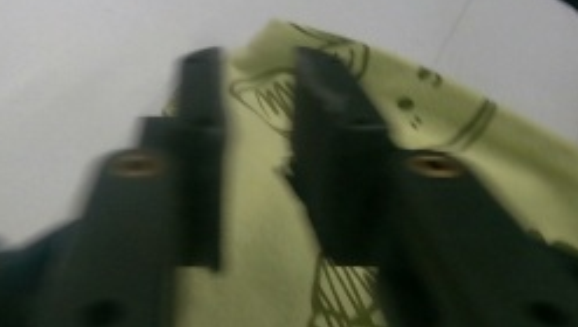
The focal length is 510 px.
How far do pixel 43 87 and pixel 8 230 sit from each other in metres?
0.059

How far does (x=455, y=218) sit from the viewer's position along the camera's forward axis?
7.5 centimetres

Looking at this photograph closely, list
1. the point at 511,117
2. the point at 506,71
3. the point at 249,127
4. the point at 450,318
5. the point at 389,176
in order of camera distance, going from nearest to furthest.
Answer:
the point at 450,318 → the point at 389,176 → the point at 249,127 → the point at 511,117 → the point at 506,71

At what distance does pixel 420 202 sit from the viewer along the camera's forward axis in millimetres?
78

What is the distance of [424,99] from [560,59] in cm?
14.4

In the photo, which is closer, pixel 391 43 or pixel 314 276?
pixel 314 276

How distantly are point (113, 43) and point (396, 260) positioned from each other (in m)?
0.168

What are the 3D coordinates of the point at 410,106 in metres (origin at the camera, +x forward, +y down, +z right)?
(0.260, -0.029, 0.059)

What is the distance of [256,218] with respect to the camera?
0.616 feet

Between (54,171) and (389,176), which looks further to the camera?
(54,171)

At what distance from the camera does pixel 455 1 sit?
338mm

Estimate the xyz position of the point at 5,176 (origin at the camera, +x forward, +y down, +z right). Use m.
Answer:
(0.161, 0.005, -0.096)

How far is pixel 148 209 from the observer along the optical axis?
7.0 centimetres

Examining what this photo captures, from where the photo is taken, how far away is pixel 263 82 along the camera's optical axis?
221 millimetres

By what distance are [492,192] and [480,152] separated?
0.193 m

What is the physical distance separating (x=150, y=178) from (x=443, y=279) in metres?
0.043

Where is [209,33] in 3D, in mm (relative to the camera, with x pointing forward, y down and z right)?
(234, -61, -38)

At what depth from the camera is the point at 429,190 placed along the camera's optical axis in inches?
3.18

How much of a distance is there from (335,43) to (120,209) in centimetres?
20.5

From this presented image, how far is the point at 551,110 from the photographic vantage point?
31.5 centimetres

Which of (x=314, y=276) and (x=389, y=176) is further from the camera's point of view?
(x=314, y=276)

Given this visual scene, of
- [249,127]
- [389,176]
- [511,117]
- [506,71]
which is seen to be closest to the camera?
[389,176]

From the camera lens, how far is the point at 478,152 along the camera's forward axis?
0.863 ft
